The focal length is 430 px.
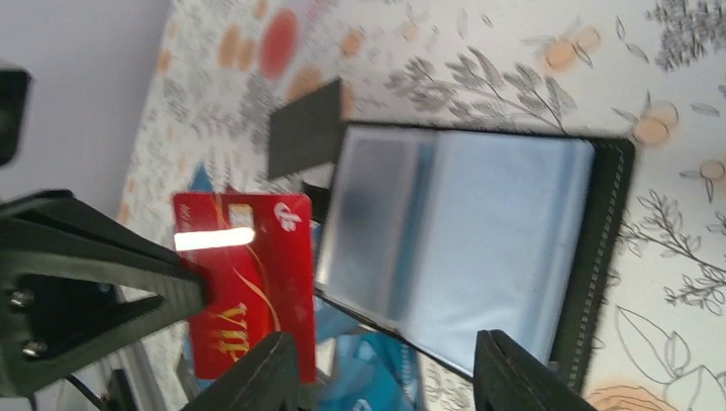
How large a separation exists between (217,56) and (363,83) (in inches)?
8.83

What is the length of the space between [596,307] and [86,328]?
0.198 meters

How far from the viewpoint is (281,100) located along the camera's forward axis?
31.9 centimetres

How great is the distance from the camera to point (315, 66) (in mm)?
292

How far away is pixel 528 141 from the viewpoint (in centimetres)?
16.8

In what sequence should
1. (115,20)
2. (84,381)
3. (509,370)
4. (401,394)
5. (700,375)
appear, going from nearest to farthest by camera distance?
(509,370)
(700,375)
(401,394)
(115,20)
(84,381)

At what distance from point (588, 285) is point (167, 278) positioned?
155 millimetres

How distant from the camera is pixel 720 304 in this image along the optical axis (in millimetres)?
123

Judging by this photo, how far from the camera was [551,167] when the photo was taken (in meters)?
0.162

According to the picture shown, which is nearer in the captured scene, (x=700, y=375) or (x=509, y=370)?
(x=509, y=370)

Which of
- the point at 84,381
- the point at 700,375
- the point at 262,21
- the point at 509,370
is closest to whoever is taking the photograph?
the point at 509,370

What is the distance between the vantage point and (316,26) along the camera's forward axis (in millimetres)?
296

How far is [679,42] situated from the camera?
0.449 feet

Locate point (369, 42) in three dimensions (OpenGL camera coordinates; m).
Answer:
(0.004, 0.096, -0.253)

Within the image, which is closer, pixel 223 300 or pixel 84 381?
pixel 223 300

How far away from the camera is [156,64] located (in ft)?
1.916

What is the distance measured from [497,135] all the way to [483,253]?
0.163ft

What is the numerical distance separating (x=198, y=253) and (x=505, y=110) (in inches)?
5.48

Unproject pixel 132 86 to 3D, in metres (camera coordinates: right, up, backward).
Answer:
(-0.303, 0.157, -0.581)

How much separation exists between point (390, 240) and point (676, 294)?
117 mm

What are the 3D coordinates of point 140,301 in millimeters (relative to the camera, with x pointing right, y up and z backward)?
(-92, -40, -183)

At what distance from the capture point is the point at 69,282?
18.5 cm
